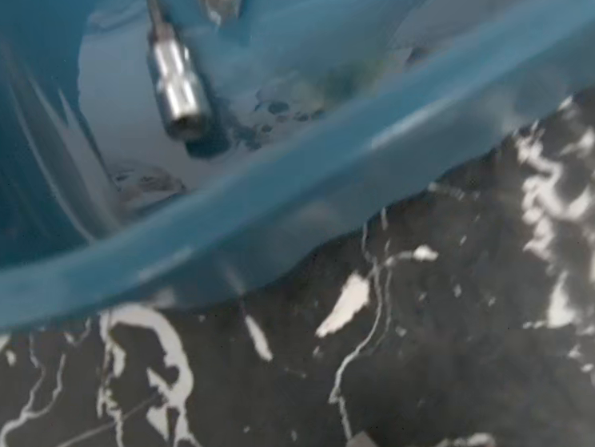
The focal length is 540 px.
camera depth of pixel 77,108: 14 centimeters
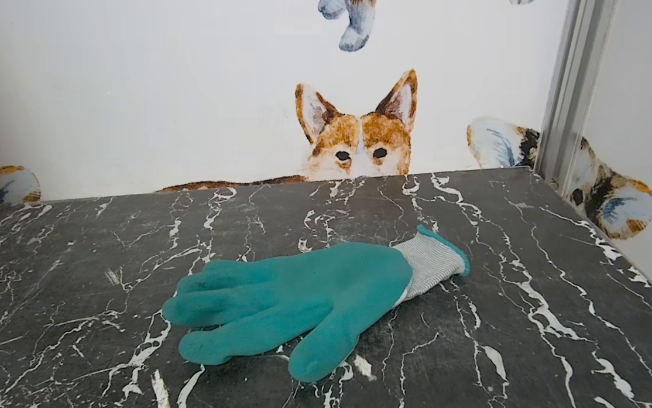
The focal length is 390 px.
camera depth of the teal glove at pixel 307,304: 28 centimeters
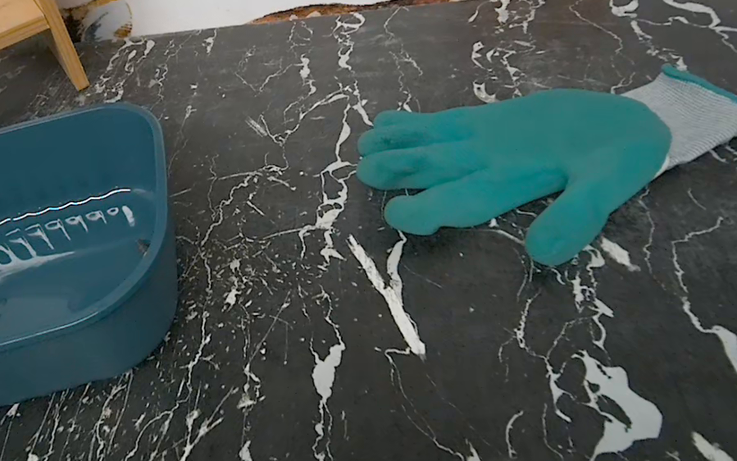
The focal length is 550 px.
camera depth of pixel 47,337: 23 centimeters
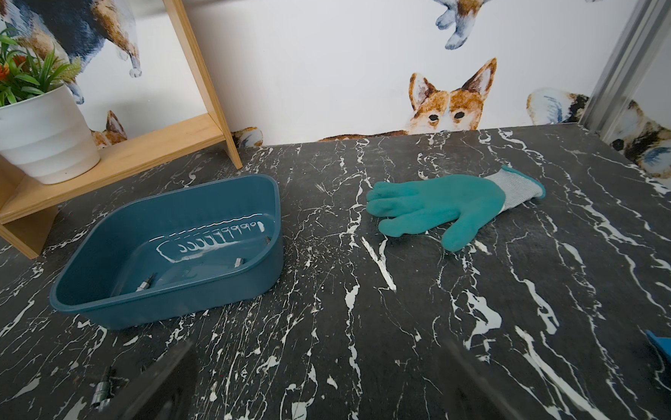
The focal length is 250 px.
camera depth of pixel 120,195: 49 centimeters
